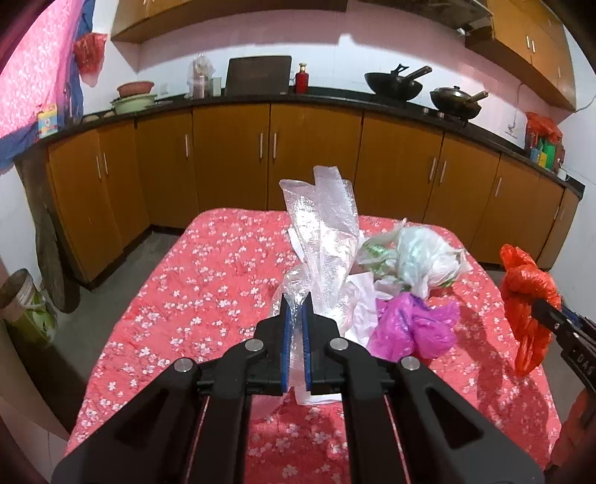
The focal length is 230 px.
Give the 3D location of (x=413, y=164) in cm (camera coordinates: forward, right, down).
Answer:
(87.6, 50.7, -34.2)

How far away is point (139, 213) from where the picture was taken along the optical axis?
1.093m

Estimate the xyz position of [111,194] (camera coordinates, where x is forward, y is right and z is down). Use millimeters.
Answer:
(846, -923, -238)

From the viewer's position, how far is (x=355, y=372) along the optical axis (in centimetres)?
6.3

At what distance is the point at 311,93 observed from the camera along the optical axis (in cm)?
121.1

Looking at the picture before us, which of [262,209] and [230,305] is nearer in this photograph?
[230,305]

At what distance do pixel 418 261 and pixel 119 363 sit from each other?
1.102 ft

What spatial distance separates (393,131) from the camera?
0.819 meters

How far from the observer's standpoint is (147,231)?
120.9 cm

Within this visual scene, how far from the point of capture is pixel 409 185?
36.59 inches

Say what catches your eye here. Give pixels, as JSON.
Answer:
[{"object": "clear plastic bag", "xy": [324, 223]}]

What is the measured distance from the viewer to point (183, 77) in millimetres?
1204

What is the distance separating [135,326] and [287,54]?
1577mm

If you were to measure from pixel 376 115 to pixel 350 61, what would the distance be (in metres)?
0.679

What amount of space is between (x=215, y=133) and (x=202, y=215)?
67.8 centimetres

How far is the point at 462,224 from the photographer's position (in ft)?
3.228

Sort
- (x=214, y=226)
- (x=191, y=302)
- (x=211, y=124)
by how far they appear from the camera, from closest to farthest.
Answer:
(x=191, y=302), (x=214, y=226), (x=211, y=124)

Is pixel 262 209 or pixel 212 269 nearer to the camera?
pixel 212 269
